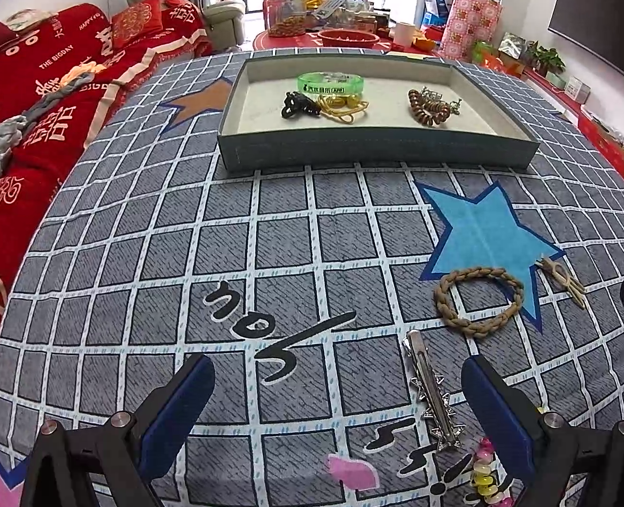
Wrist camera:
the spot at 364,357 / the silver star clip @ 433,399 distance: 4.1 cm
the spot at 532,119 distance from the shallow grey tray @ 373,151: 32.3 cm
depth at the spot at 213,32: 180.2 cm
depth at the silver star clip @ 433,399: 12.1 cm
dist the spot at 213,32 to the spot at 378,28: 156.7 cm
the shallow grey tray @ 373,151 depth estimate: 22.1 cm
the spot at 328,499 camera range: 9.8 cm
